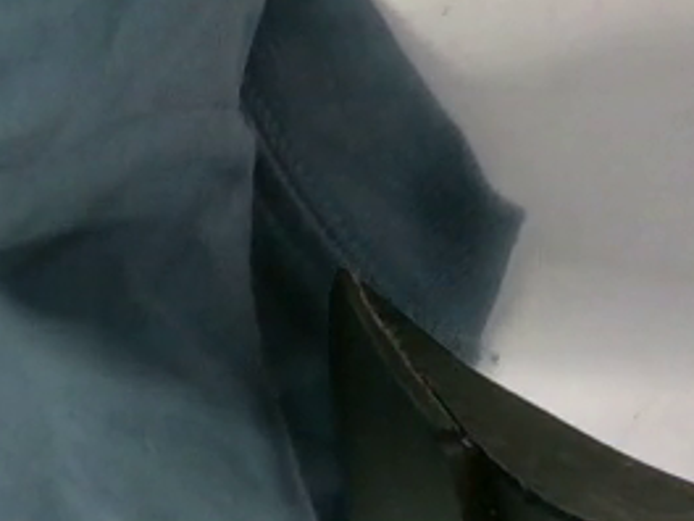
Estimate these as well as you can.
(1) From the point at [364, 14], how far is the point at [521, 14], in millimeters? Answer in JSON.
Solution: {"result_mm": 22}
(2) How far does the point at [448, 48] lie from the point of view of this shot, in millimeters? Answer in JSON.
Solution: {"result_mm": 155}
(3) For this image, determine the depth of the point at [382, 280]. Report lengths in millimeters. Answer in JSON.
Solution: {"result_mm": 169}
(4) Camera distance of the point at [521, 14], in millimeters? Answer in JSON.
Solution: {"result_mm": 152}
